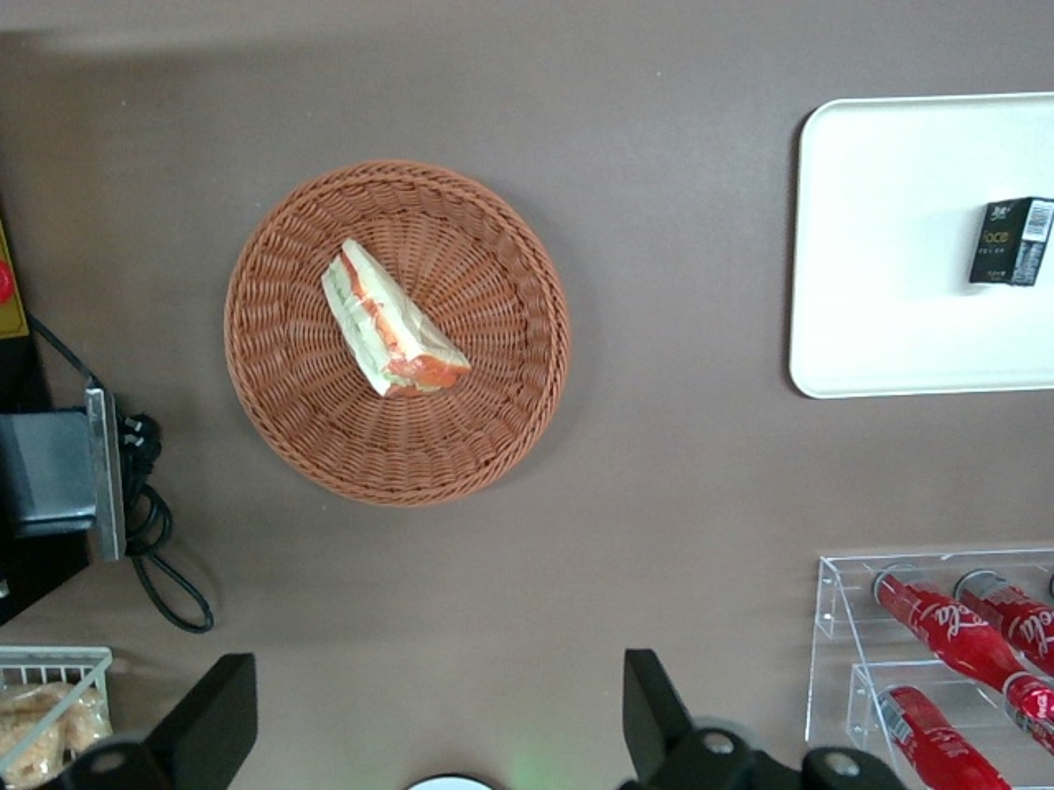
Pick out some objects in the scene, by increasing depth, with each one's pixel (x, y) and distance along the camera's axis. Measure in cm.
1. wrapped sandwich: [399, 351], 47.8 cm
2. small black box: [1013, 237], 54.6 cm
3. red soda bottle: [952, 631], 54.9 cm
4. red soda bottle: [918, 728], 55.4 cm
5. round wicker basket: [455, 247], 56.8 cm
6. red soda bottle: [1026, 624], 57.3 cm
7. white tray: [893, 196], 58.0 cm
8. white plastic basket: [84, 669], 65.2 cm
9. clear plastic bin: [858, 652], 67.4 cm

